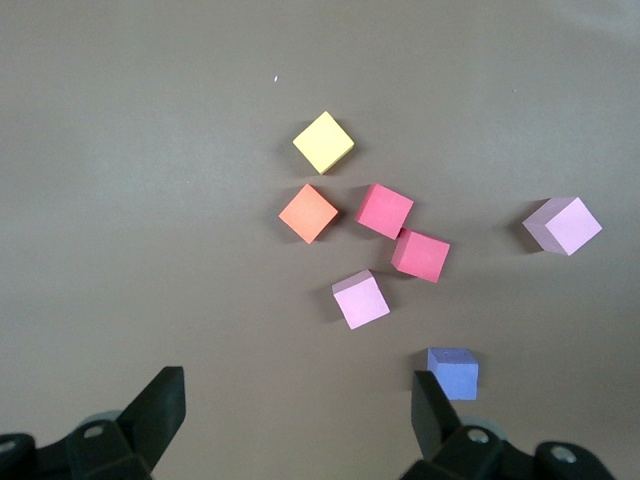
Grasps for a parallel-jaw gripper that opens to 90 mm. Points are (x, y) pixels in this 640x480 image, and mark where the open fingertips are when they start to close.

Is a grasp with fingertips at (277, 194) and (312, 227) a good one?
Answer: No

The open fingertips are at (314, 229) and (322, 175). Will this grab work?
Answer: No

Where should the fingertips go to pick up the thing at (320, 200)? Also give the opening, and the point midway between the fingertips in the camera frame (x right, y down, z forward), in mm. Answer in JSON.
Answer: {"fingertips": [[289, 194], [329, 231]], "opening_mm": 80, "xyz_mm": [-21, -46, 579]}

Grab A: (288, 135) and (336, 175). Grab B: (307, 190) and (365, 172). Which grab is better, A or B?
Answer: A

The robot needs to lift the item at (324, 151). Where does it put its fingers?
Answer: [[301, 164], [345, 126]]

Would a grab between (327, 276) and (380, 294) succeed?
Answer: No

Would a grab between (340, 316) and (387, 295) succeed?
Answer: Yes

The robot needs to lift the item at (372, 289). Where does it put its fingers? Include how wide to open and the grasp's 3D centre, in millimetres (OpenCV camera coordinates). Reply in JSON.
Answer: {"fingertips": [[335, 309], [384, 286]], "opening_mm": 83, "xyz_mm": [56, 81, 592]}

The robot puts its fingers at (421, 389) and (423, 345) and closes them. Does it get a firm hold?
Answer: No

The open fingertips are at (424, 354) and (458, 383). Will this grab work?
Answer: No

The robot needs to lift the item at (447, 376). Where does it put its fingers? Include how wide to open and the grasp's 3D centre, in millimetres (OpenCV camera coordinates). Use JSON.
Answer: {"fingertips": [[437, 381], [478, 353]], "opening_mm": 79, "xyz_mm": [212, 195, 609]}

